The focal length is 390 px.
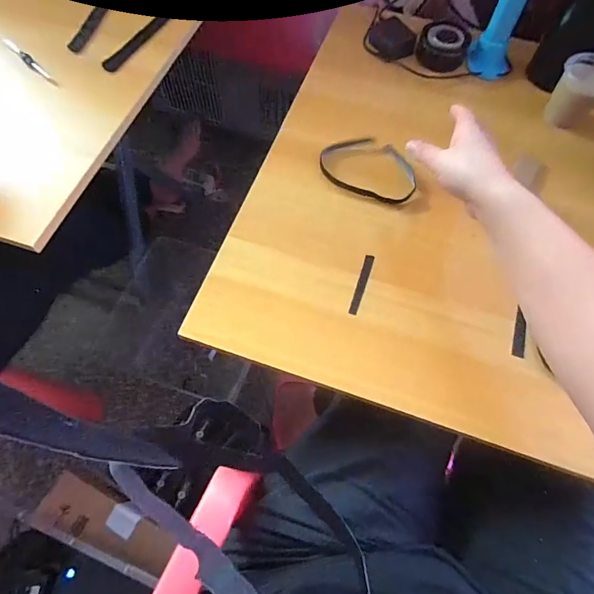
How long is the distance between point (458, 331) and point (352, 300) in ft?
0.356

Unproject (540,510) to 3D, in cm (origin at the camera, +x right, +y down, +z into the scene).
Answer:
(24.0, 21.0, 38.0)

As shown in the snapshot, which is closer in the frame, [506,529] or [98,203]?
[506,529]

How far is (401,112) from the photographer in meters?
0.572

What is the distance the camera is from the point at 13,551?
1.797 ft

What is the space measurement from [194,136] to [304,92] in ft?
2.070

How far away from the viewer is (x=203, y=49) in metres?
0.991

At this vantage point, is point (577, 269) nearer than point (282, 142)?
Yes

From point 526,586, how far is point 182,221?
0.970m

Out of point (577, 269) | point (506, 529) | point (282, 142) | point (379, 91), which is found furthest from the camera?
point (379, 91)

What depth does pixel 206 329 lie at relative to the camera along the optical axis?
0.386 metres

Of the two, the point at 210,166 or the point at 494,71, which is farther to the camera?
the point at 210,166

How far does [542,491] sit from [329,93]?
0.566 m

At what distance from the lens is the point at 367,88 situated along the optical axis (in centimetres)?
59.1

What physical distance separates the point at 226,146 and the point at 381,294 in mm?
883

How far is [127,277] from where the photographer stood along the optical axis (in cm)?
84.8

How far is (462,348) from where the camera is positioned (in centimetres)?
38.0

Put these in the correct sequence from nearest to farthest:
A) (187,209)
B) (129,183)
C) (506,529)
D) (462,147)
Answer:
(462,147) < (506,529) < (129,183) < (187,209)

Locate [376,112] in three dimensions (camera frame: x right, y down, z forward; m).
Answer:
(0.116, -0.270, 0.567)

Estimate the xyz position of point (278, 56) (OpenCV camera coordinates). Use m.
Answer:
(-0.047, -0.620, 0.997)

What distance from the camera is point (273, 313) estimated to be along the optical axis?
0.403 m

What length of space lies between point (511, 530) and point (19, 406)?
0.434 m

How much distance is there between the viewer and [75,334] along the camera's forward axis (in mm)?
872
